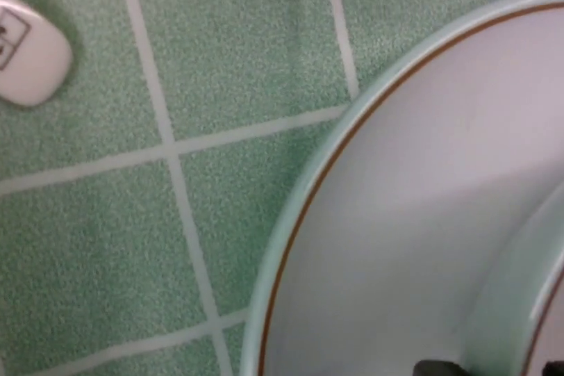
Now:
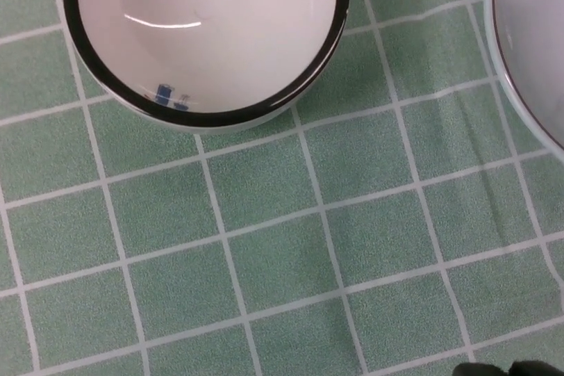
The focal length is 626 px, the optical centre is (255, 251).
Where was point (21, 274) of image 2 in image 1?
out of view
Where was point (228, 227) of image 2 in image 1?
out of view
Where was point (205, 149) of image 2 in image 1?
out of view
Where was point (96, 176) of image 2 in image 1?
out of view
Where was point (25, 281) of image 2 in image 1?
out of view
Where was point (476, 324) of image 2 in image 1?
out of view
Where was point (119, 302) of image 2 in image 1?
out of view
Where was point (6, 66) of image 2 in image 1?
out of view
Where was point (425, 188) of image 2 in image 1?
out of view
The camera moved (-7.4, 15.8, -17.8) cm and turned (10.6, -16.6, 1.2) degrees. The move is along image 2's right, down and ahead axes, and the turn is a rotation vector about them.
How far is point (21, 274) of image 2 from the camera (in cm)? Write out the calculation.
In image 1: out of view, so can't triangulate
Estimated depth ≈ 28.9 cm
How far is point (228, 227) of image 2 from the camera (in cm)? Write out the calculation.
In image 1: out of view, so can't triangulate
Estimated depth ≈ 29.3 cm
